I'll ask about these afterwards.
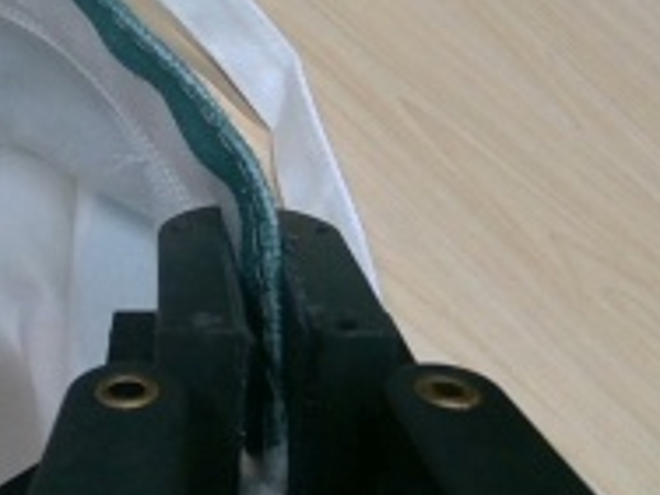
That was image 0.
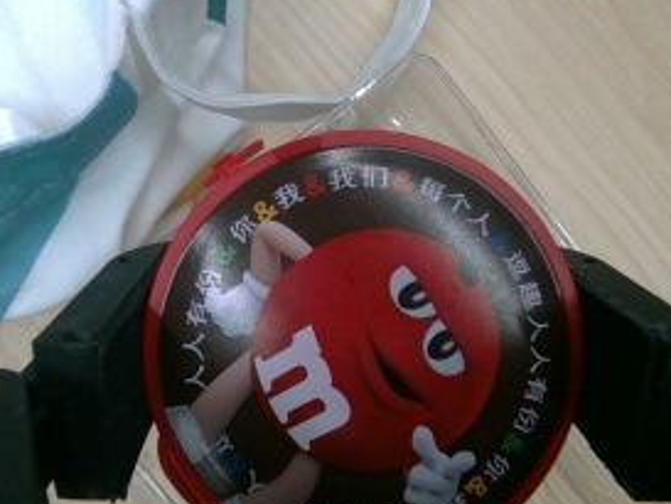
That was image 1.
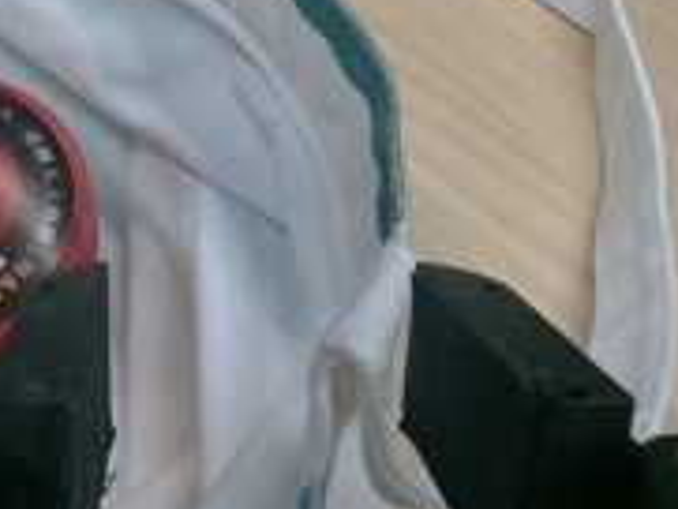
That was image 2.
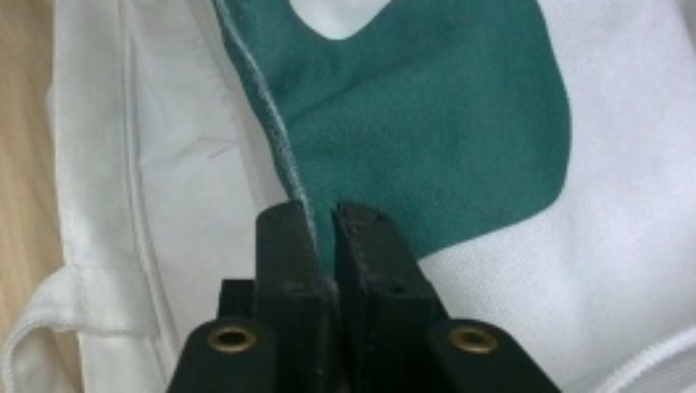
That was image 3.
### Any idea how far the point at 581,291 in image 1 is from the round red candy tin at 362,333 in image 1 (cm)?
approx. 3.5cm

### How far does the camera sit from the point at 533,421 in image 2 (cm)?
approx. 7.5cm

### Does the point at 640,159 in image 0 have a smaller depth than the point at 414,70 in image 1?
no

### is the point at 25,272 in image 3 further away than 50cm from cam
no

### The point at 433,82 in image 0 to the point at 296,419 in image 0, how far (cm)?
approx. 24.6cm

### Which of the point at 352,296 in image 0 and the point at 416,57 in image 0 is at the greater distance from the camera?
the point at 416,57 in image 0

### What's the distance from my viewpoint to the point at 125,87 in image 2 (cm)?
approx. 20.3cm

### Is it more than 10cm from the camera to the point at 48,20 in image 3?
yes

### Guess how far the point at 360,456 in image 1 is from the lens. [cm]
approx. 7.7cm

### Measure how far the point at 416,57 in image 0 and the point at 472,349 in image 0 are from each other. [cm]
approx. 11.9cm

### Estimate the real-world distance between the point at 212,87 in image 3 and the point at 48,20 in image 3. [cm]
approx. 9.8cm

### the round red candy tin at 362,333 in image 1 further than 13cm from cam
no

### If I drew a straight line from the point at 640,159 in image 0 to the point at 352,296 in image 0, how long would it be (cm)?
approx. 27.7cm

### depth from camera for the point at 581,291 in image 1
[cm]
approx. 8.3cm

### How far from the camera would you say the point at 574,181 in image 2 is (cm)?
approx. 27.8cm

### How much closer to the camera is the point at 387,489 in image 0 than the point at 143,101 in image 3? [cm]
14.7cm

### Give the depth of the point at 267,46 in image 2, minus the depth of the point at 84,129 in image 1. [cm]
3.7cm

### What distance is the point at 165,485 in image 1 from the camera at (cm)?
approx. 23.2cm

